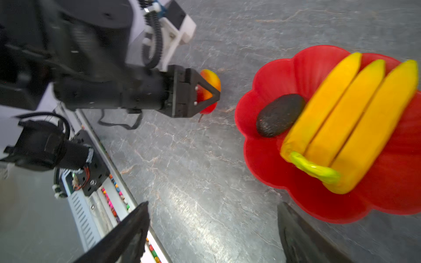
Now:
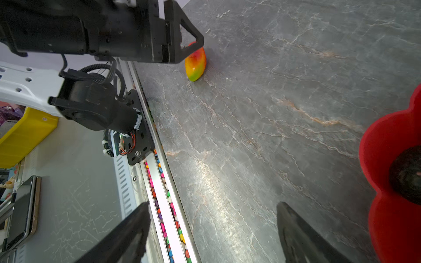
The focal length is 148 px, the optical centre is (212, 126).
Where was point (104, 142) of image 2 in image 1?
[55, 186]
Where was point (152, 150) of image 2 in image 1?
[108, 175]
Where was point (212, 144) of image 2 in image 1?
[158, 150]
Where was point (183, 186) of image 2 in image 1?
[140, 193]
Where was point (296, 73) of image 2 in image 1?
hidden
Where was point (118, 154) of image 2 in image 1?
[72, 192]
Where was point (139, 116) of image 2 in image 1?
[90, 149]
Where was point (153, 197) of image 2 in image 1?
[114, 215]
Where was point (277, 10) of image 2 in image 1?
[189, 47]
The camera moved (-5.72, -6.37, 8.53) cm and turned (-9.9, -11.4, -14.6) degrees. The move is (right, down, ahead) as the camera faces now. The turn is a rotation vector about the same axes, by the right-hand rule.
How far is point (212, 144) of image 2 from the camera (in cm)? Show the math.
Same point in image 1: (158, 150)
Lens distortion: small
With the camera's turn undone = (158, 150) rotated by (9.9, 11.4, 14.6) degrees = (189, 114)
Disparity in y = 114 - 144 = -30 px
Pixels from centre = 114 - 126 = -12 px
Depth = (focal length × move down - pixels from centre × move ahead) / disparity = (148 × (-6.37) - (-12) × 8.53) / (-30) = (-942.76 - (-102.36)) / (-30) = -840.4 / (-30) = 28.0 cm
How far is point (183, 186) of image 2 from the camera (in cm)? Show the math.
Same point in image 1: (140, 193)
Lens distortion: small, but non-square pixels can throw off triangulation
Estimated depth ≈ 27.4 cm
